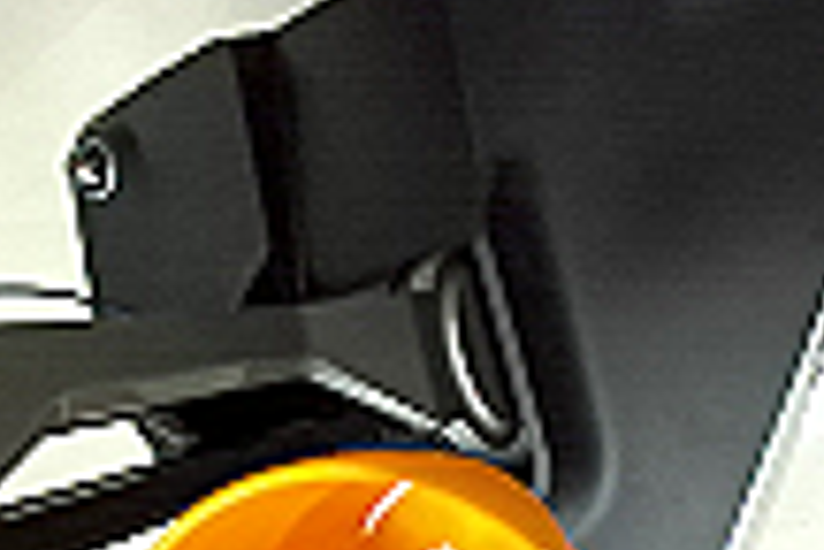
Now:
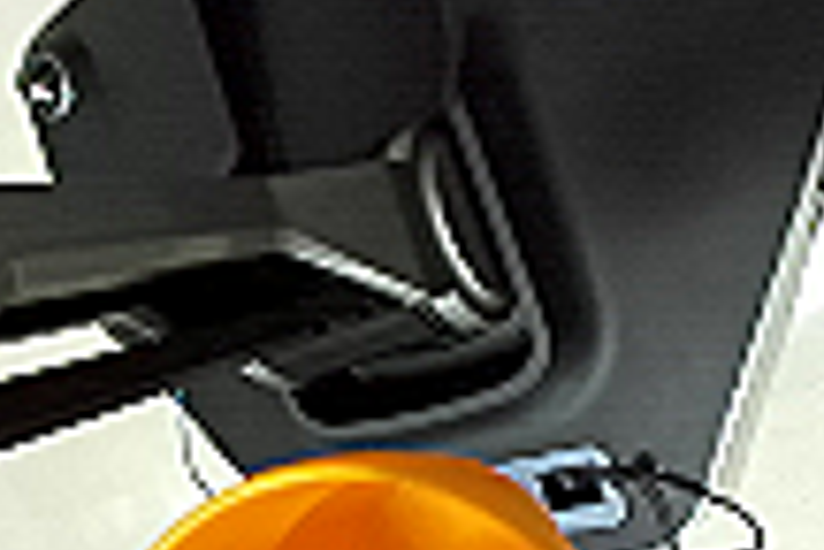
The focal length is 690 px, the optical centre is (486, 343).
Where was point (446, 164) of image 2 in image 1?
[467, 294]
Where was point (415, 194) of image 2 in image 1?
[436, 324]
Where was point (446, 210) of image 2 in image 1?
[462, 339]
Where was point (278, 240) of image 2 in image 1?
[306, 368]
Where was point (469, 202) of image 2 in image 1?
[485, 332]
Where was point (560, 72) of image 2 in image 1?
[582, 216]
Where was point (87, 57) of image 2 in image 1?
[135, 148]
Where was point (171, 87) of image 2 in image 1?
[212, 186]
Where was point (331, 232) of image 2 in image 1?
[355, 362]
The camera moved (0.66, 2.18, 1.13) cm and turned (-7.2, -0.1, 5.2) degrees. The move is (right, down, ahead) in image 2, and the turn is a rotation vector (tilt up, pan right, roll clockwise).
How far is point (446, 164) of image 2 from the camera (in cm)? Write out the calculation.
Match in image 1: (467, 294)
Lens distortion: small
With the camera's turn undone = (467, 294) rotated by (7.2, 0.1, -5.2) degrees = (459, 208)
Disparity in y = 208 - 164 = 44 px
Pixels from centre = 208 - 343 = -135 px
Depth = (focal length · move down - pixels from centre · move ahead) / disparity = (690 · 2.18 - (-135) · 1.13) / 44 = (1504.2 - (-152.55)) / 44 = 1656.75 / 44 = 37.7 cm
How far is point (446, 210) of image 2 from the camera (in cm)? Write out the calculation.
Match in image 1: (462, 339)
Lens distortion: small
With the camera's turn undone = (462, 339) rotated by (7.2, 0.1, -5.2) degrees = (459, 254)
Disparity in y = 254 - 210 = 44 px
Pixels from centre = 254 - 343 = -89 px
Depth = (focal length · move down - pixels from centre · move ahead) / disparity = (690 · 2.18 - (-89) · 1.13) / 44 = (1504.2 - (-100.57)) / 44 = 1604.77 / 44 = 36.5 cm
